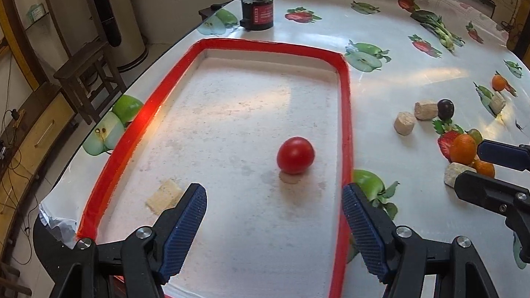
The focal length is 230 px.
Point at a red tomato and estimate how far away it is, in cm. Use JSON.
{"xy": [296, 155], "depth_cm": 18.0}
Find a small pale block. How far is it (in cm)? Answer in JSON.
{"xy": [404, 123], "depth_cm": 21.6}
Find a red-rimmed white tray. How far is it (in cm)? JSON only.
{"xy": [265, 262], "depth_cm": 14.7}
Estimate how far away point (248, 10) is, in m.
0.353
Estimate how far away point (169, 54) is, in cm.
29.3
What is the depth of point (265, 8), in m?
0.353
